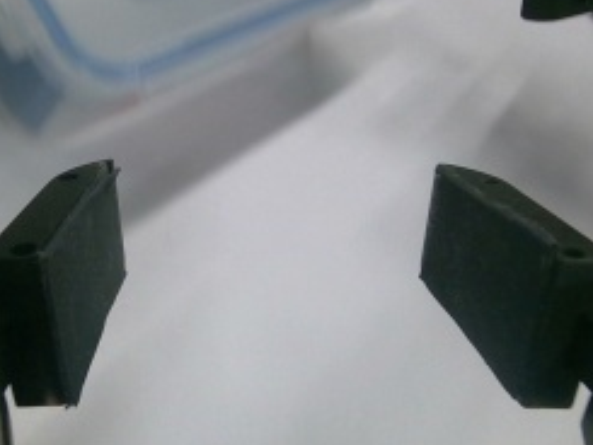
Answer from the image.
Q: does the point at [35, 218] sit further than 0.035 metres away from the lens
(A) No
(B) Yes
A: (B) Yes
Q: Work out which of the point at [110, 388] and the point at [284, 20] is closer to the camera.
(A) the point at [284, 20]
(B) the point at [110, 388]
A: (B) the point at [110, 388]
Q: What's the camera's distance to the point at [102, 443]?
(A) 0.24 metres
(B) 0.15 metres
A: (B) 0.15 metres
